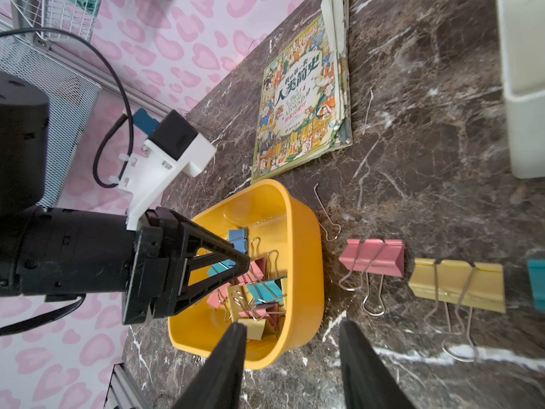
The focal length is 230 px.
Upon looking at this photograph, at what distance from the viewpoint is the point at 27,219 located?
152mm

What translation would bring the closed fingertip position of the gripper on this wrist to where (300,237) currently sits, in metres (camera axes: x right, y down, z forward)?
(0.018, -0.023, 0.110)

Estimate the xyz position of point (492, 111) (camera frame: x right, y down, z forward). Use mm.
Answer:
(169, -66, 163)

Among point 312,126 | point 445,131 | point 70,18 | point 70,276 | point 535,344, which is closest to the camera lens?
point 535,344

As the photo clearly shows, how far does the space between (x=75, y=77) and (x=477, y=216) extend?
0.84 m

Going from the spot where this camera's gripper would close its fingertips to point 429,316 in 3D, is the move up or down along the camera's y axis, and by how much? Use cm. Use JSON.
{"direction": "down", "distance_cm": 2.7}

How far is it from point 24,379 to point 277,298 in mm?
702

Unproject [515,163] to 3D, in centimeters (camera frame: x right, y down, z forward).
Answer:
(14.9, -2.4, 12.9)

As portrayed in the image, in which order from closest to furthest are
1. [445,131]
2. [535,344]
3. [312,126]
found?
[535,344] < [445,131] < [312,126]

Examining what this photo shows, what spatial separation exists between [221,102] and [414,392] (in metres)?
0.61

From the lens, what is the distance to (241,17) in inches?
19.74

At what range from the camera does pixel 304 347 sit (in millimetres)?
234

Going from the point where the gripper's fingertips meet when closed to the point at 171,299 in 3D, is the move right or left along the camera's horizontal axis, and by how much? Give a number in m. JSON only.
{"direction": "left", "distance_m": 0.085}

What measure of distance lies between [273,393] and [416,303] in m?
0.18

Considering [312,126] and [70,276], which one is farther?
[312,126]

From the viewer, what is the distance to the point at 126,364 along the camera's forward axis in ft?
2.02

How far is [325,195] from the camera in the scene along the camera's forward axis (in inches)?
10.42

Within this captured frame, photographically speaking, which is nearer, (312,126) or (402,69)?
(402,69)

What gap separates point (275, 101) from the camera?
393 millimetres

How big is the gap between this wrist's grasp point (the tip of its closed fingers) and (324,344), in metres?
0.15

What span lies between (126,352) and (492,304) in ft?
2.56

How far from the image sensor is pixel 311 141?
0.949 feet

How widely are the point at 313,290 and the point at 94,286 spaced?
0.552ft

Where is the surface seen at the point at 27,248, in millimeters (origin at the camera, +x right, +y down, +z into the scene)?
(-150, 25, 152)

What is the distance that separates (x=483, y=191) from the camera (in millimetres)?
156

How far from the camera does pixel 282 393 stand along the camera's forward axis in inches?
9.43

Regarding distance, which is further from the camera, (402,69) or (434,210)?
(402,69)
